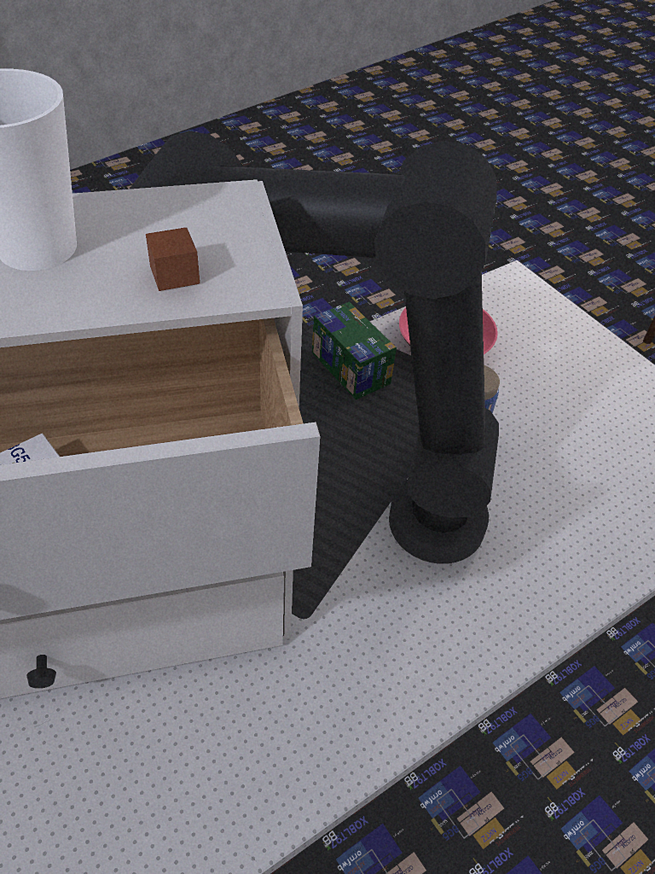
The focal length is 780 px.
> What's the minimum gripper opening that fits around the block at column 173, row 259? Roughly is fine. Say it as you would aloud.
three centimetres
> Width across the box at column 353, row 350, please. Roughly is fine. Say it as you would aloud.
ten centimetres
> Depth estimate for the box at column 353, row 350, please. Roughly is fine. Say it as you would aloud.
one hundred thirteen centimetres
> Checking: how far is the block at column 173, row 259 from my camera right now? Roughly is fine. Say it as you would aloud.
fifty-two centimetres
> How long is it, the box at column 353, row 350? Roughly is fine. Say it as you would aloud.
fifteen centimetres
